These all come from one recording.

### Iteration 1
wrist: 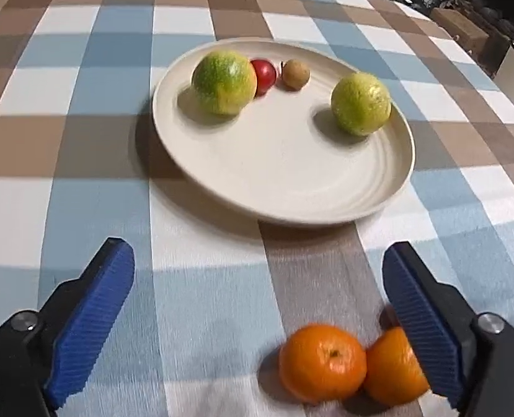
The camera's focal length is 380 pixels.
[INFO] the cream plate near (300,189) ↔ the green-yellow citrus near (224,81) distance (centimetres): 9.2
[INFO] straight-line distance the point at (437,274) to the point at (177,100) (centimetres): 23.1
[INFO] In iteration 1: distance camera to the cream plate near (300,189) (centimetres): 25.9

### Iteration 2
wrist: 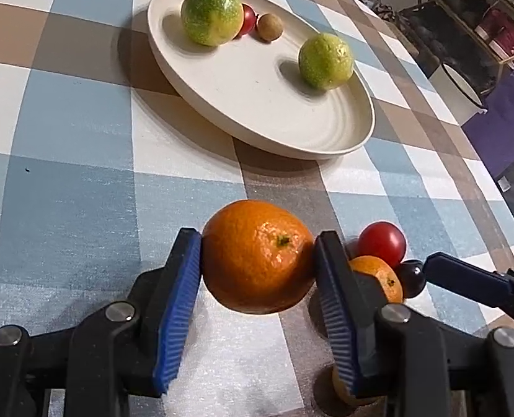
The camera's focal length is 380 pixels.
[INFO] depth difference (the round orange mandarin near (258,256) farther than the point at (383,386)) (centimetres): 4.6
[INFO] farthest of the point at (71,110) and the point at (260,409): point at (71,110)
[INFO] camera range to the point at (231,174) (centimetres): 22.4
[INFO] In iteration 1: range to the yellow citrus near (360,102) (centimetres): 26.9
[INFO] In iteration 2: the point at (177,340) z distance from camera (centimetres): 8.8
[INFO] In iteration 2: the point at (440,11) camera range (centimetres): 161.5
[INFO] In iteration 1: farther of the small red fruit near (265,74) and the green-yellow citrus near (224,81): small red fruit
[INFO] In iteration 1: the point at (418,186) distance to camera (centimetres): 28.9
